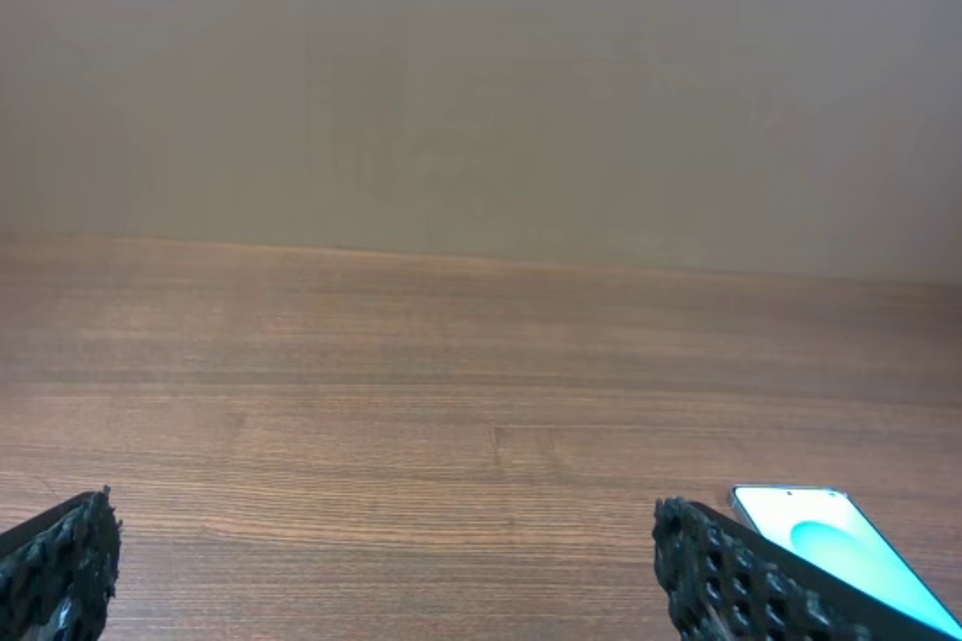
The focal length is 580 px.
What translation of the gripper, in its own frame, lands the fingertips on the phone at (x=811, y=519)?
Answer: Right by 23.4 centimetres, down by 17.0 centimetres and forward by 17.1 centimetres
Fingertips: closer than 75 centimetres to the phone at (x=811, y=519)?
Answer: Yes
